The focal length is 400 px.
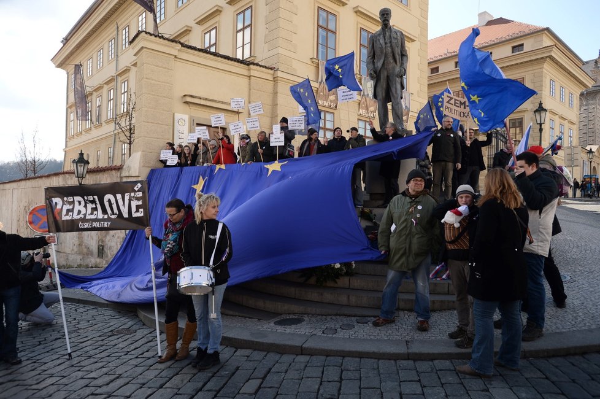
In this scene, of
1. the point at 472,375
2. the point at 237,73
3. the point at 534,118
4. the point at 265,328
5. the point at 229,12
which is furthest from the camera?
the point at 534,118

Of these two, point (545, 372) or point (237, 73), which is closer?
point (545, 372)

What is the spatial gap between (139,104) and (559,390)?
1246 cm

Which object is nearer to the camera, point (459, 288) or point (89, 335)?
point (459, 288)

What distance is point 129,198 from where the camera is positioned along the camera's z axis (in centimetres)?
518

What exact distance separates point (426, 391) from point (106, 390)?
2922 mm

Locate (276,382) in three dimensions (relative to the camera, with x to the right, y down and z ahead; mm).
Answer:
(-222, 1721, 3781)

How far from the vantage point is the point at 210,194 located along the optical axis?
4.33 m

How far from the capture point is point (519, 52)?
30500mm

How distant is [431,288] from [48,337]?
5337mm

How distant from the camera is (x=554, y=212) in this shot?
4.40 m

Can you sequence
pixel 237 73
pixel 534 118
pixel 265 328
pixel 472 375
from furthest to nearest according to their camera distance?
pixel 534 118 → pixel 237 73 → pixel 265 328 → pixel 472 375

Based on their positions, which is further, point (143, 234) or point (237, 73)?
point (237, 73)

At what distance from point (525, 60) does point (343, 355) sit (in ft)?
108

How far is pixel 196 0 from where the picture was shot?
19594mm

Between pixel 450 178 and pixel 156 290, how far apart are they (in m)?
6.14

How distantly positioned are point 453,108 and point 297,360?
847 cm

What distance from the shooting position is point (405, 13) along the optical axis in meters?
21.1

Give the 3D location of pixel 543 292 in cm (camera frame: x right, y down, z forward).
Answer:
(256, 98, 423)

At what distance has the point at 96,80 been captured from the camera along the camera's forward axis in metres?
26.6

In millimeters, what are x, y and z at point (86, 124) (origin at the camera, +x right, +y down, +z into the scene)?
(-14303, -5042, 27000)

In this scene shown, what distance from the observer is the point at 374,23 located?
1981cm

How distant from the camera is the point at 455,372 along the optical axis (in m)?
3.79
